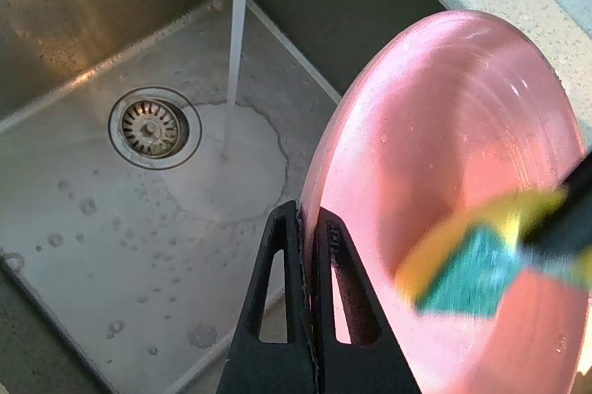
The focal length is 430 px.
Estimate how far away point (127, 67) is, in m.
0.564
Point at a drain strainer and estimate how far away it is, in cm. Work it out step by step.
Position in the image: (153, 116)
Edges: (109, 128), (200, 128)
Apparent size = 200 − 109 = 91 px
Physical size ≈ 11.5 cm
Depth = focal length × physical size ÷ apparent size = 430 × 11.5 ÷ 91 = 54.3 cm
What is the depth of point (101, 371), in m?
0.458
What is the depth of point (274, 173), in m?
0.564
